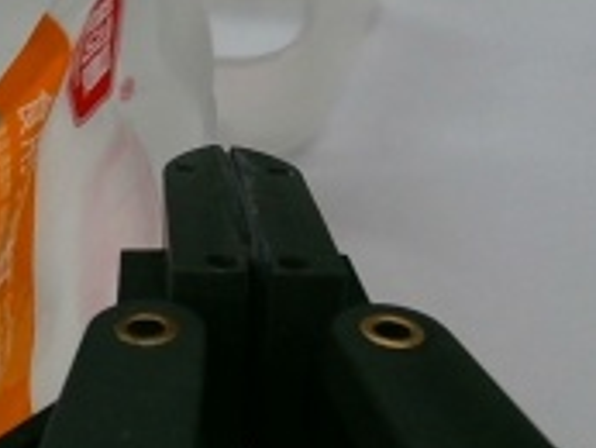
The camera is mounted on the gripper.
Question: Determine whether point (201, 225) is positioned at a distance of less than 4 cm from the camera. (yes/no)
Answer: No

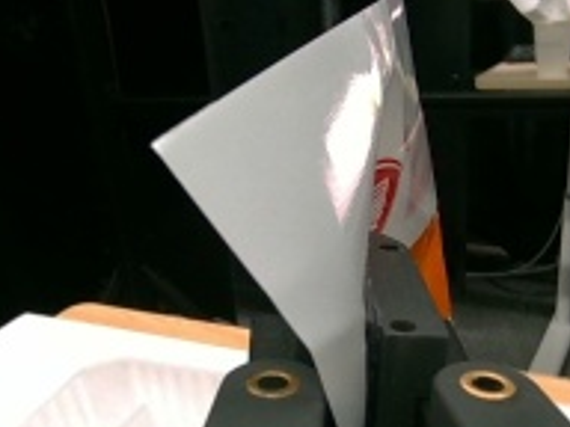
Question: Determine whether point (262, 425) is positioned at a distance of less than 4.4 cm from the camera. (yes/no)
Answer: No

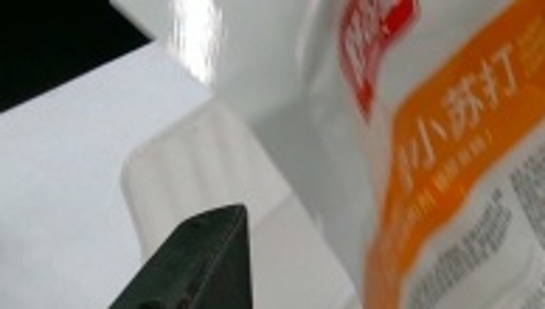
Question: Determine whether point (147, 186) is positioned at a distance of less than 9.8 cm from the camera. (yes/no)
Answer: No

